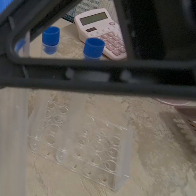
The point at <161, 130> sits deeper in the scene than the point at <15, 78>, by 13.1 inches.
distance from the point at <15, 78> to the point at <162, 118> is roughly 14.7 inches
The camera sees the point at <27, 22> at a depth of 2.6 inches.
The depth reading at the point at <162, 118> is 16.5 inches.
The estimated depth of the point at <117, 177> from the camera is 11.8 inches.
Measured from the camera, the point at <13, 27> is 2.6 inches away.
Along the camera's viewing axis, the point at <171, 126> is 16.2 inches out.
